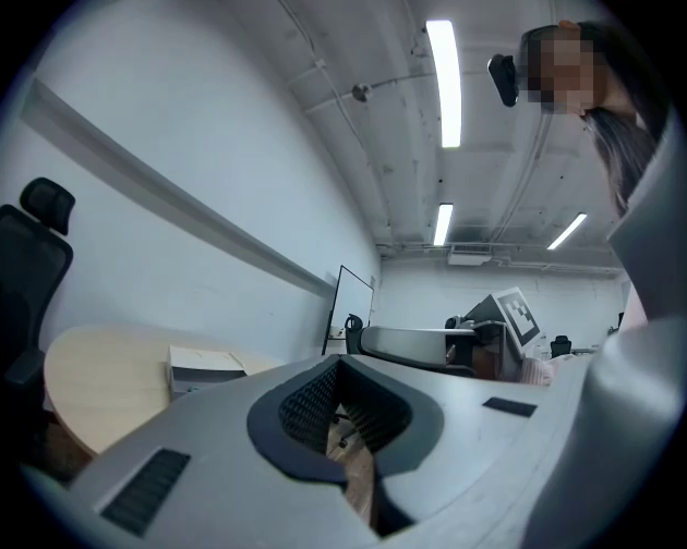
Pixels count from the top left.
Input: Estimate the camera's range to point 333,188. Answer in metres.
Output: 1.95m
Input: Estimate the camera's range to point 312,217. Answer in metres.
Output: 1.60m
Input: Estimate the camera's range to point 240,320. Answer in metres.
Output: 1.09m
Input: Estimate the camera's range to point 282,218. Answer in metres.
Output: 1.25m
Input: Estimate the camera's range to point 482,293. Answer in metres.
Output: 3.14m
